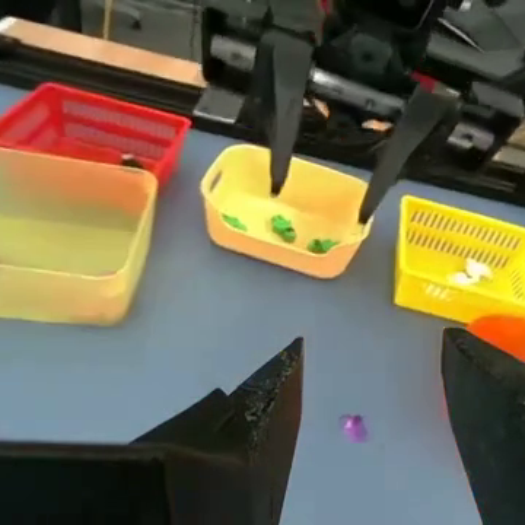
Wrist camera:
gripper lateral delta to the orange-yellow tray located at (288, 219): 4 centimeters left
axial distance tip to the orange-yellow tray located at (288, 219): 38 centimeters
